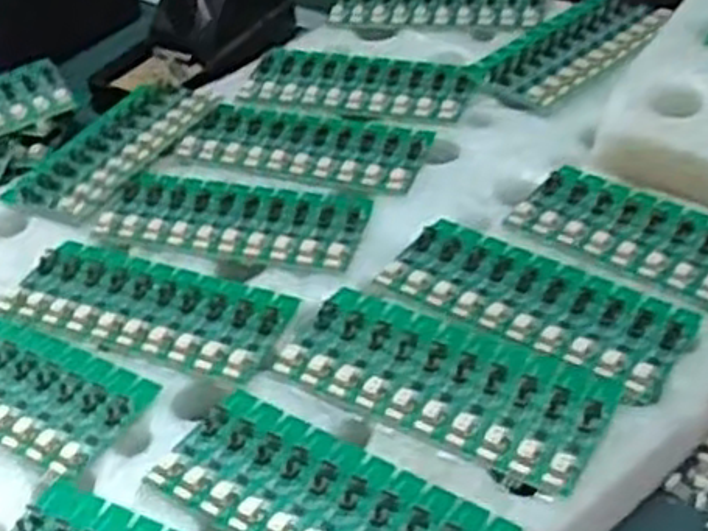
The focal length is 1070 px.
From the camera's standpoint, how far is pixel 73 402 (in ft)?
1.52

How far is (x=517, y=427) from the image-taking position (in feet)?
1.44

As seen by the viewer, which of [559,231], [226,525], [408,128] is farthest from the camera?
[408,128]

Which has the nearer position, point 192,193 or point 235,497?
point 235,497

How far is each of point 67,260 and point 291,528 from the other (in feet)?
0.69

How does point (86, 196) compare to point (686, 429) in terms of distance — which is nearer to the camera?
point (686, 429)

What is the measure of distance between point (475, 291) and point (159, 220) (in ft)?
0.56

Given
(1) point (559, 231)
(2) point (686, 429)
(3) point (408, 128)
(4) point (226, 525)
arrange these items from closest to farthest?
(4) point (226, 525), (2) point (686, 429), (1) point (559, 231), (3) point (408, 128)

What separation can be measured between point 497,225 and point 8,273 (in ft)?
0.82

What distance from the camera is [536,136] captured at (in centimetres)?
60.9

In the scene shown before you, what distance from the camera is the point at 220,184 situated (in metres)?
0.59

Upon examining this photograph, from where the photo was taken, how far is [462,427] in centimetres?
43.9

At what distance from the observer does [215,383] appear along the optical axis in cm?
46.9

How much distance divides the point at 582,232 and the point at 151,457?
0.23m

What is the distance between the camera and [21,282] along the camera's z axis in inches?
20.83

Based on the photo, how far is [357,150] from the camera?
602 millimetres

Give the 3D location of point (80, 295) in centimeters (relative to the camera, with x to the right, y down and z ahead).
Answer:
(-13.4, 1.4, 51.8)

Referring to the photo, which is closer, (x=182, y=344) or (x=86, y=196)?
(x=182, y=344)

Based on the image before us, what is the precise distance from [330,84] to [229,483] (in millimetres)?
308

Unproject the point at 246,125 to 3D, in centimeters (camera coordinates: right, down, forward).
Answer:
(-6.3, -8.2, 62.8)

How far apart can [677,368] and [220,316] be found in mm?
205

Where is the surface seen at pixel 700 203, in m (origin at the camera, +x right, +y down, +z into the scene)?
(0.174, -0.031, 0.551)

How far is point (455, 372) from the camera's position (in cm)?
46.4
